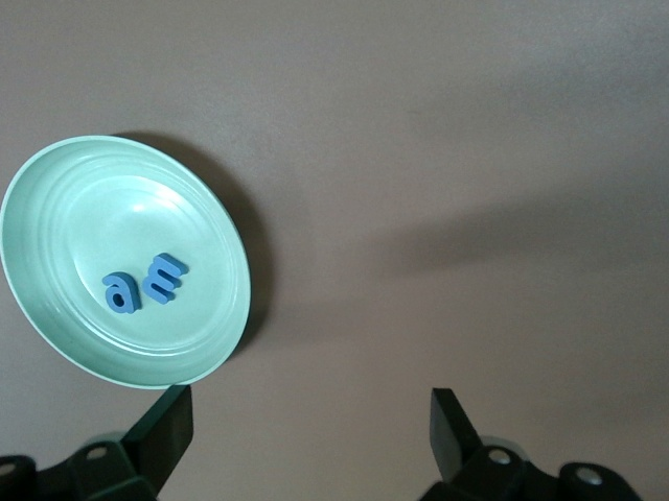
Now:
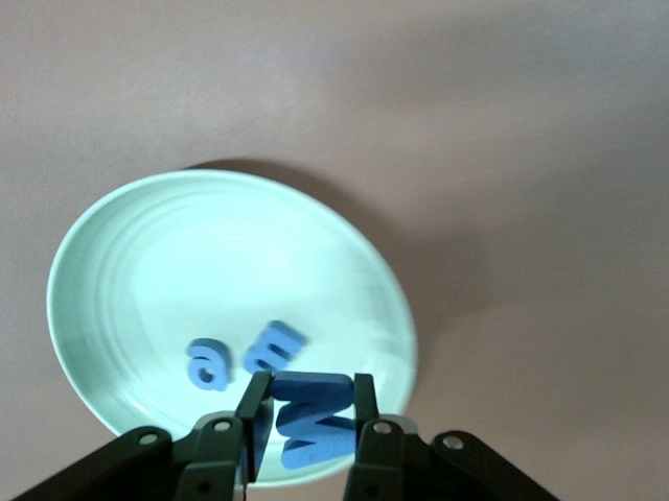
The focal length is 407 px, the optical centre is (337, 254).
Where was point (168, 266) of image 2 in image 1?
[85, 214]
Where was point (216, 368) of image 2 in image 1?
[124, 293]
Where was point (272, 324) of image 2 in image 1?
[161, 255]
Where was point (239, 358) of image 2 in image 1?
[140, 284]
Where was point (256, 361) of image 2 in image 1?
[151, 285]
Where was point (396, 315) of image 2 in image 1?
[233, 235]
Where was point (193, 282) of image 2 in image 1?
[104, 226]
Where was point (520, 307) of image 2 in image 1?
[337, 231]
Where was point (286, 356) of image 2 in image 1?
[172, 280]
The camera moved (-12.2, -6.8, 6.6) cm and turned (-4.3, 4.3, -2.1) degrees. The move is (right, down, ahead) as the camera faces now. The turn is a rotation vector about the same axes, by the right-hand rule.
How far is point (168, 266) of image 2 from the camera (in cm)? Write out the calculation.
Match in image 1: (85, 214)
Lens distortion: small
With the camera's turn undone = (85, 214) rotated by (4.3, -4.3, 2.1) degrees = (40, 170)
Parallax in x = 40 - 168 = -128 px
Pixels from centre = 40 - 337 = -297 px
Depth = (focal length * move right - pixels from centre * move ahead) / parallax = (407 * (-12.2) - (-297) * 6.6) / (-128) = (-4965.4 - (-1960.2)) / (-128) = -3005.2 / (-128) = 23.5 cm
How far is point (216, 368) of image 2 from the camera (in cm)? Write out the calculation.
Match in image 1: (124, 293)
Lens distortion: small
With the camera's turn undone = (124, 293) rotated by (4.3, -4.3, 2.1) degrees = (84, 255)
Parallax in x = 84 - 216 = -132 px
Pixels from centre = 84 - 337 = -253 px
Depth = (focal length * move right - pixels from centre * move ahead) / parallax = (407 * (-12.2) - (-253) * 6.6) / (-132) = (-4965.4 - (-1669.8)) / (-132) = -3295.6 / (-132) = 25.0 cm
